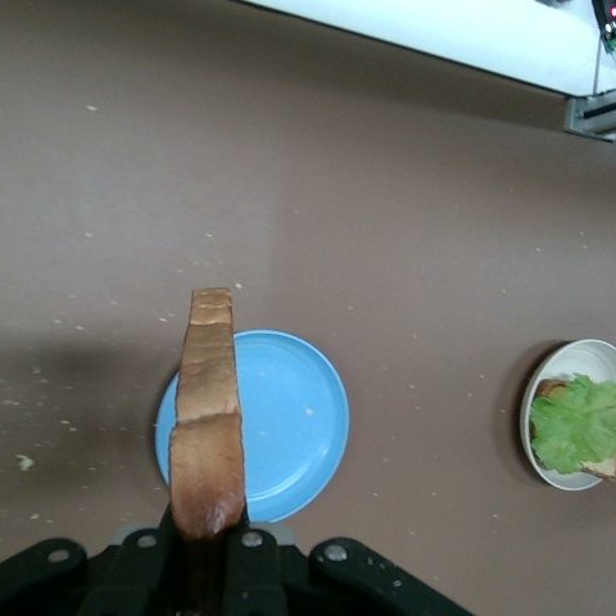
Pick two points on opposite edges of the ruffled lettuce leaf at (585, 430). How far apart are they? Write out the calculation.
Real size: about 10.0 cm
Edges: (562, 390), (602, 459)
Size in the image = sqrt((602 - 562)^2 + (459 - 390)^2) = 80 px
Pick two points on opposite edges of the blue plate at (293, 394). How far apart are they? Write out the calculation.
Real size: about 18.1 cm
Edges: (288, 334), (302, 508)
Size in the image = sqrt((302 - 288)^2 + (508 - 334)^2) = 175 px
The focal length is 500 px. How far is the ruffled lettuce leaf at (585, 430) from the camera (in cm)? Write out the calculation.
Depth = focal length * real size / size in the image = 500 * 10.0 / 80 = 62.5 cm
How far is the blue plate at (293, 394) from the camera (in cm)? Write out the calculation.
Depth = focal length * real size / size in the image = 500 * 18.1 / 175 = 51.7 cm
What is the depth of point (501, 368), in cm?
61.2
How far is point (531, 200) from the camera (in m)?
0.607
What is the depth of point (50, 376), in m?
0.444
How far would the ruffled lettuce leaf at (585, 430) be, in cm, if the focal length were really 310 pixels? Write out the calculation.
Depth = focal length * real size / size in the image = 310 * 10.0 / 80 = 38.8 cm
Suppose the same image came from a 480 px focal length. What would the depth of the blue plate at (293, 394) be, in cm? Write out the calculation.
Depth = focal length * real size / size in the image = 480 * 18.1 / 175 = 49.6 cm
